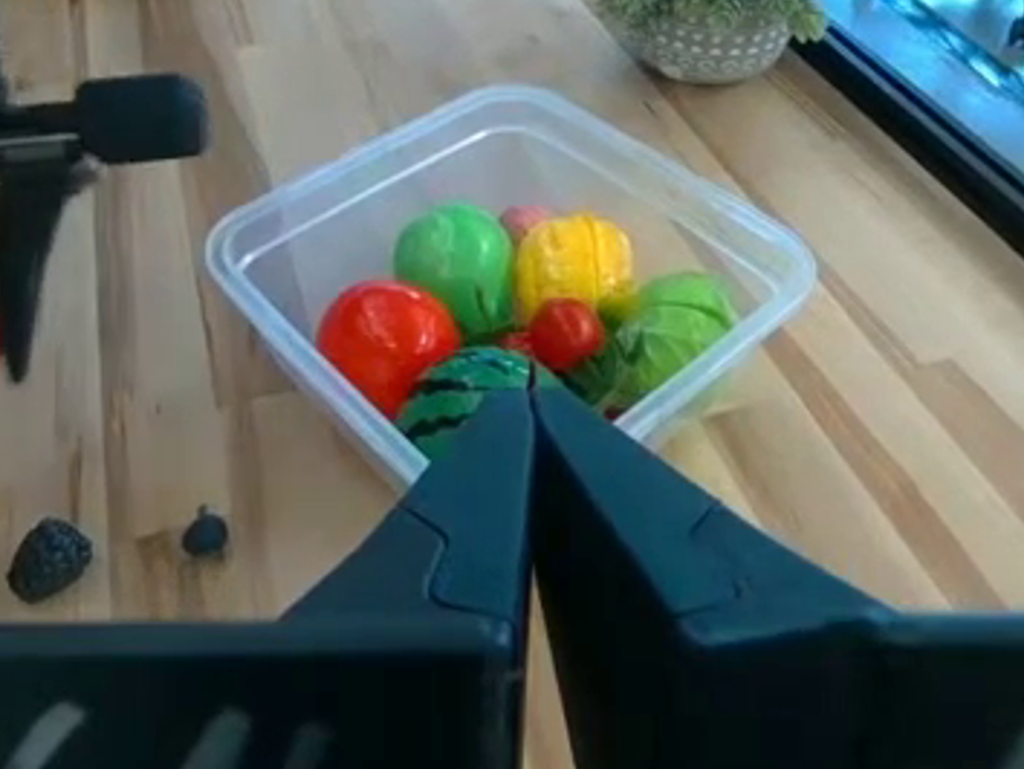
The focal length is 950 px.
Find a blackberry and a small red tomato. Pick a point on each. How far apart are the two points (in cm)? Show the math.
Blackberry: at (56, 547), depth ~ 31.7 cm
Small red tomato: at (562, 331), depth ~ 34.2 cm
Gap across the image ~ 18.8 cm
Depth gap = 34.2 - 31.7 = 2.5 cm
Total distance = sqrt(gap across the image**2 + depth gap**2) = sqrt(18.8**2 + 2.5**2) = 19.0 cm
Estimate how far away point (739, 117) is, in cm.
51.5
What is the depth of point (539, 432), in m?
0.09
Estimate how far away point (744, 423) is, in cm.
36.4
